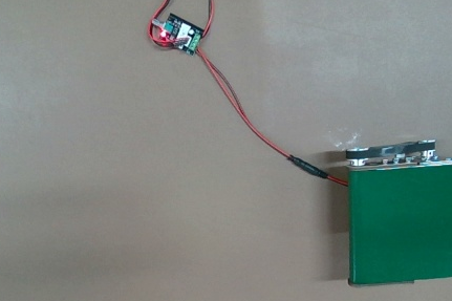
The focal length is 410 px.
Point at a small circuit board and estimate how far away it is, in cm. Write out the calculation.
Pixel: (177, 28)
Opposite edges: (164, 24), (199, 43)
Apparent span = √((199 − 164)² + (43 − 24)²) = 40 px
Actual span ≈ 5.1 cm
Depth = focal length × actual span ÷ apparent span = 410 × 5.1 ÷ 40 = 52.3 cm
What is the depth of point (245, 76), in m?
0.538
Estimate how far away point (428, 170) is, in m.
0.491
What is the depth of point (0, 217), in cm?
57.9
